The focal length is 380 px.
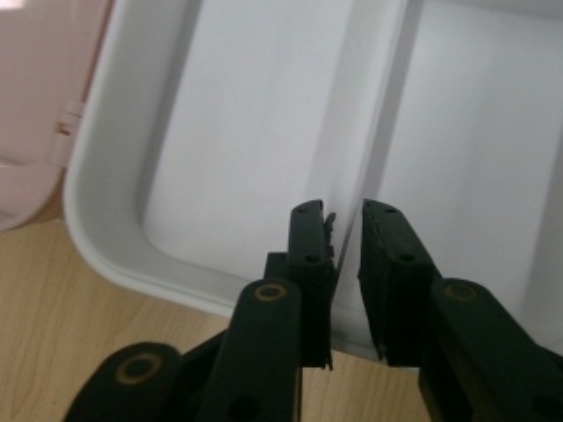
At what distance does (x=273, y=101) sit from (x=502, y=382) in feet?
0.525

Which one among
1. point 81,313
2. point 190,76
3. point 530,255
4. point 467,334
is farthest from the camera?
point 81,313

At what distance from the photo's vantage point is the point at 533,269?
0.164m

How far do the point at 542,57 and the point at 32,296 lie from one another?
12.68 inches

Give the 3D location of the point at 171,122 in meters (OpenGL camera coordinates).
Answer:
(-0.053, 0.043, -0.189)

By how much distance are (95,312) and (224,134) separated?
0.146m

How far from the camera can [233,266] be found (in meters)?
0.176

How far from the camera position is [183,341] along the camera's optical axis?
0.234 meters

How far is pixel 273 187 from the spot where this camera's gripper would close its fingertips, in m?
0.071

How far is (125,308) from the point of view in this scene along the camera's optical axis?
24.2cm

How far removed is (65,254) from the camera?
251mm

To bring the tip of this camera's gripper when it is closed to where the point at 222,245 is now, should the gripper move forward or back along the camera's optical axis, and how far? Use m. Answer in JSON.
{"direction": "forward", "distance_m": 0.065}

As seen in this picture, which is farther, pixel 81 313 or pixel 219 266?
pixel 81 313

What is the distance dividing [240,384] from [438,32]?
19.0 cm

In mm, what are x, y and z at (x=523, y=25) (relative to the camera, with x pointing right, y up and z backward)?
(118, 91, -178)

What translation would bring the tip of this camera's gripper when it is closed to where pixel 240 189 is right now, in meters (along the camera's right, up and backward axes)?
(-0.035, 0.018, -0.068)

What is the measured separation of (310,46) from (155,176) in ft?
0.322

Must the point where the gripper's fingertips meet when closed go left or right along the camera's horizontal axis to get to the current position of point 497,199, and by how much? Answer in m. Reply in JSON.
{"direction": "right", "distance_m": 0.083}

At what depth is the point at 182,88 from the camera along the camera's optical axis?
7.54 inches

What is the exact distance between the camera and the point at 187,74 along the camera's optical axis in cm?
19.3

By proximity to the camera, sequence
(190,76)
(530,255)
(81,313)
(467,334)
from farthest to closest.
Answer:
(81,313)
(190,76)
(530,255)
(467,334)

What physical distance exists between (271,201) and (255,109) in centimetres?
4.6

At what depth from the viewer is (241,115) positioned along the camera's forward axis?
0.187 m

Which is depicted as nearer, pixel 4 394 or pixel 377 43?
pixel 377 43

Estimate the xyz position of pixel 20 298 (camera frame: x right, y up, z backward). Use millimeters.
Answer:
(-168, -56, -255)

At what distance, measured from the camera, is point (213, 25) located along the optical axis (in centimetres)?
19.5

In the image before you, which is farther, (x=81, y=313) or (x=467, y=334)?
(x=81, y=313)
